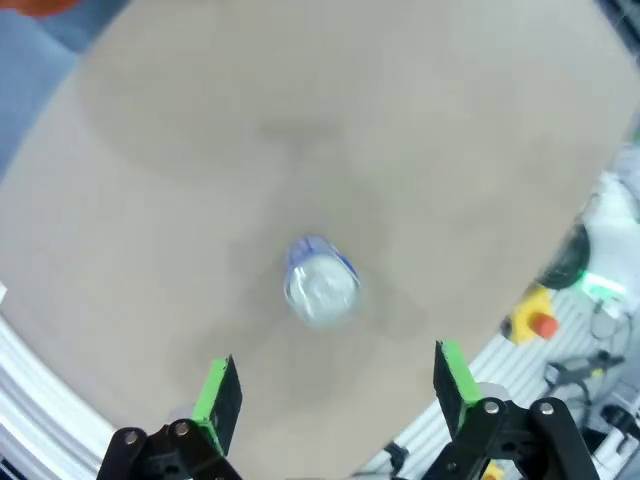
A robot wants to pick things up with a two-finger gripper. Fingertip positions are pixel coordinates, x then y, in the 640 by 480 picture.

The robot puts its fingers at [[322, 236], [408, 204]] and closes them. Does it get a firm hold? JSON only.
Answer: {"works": false, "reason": "finger_hits_object"}

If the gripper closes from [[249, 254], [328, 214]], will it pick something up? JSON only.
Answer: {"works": false, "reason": "misses"}

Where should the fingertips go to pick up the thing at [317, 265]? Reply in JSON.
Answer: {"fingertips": [[277, 298], [362, 263]]}

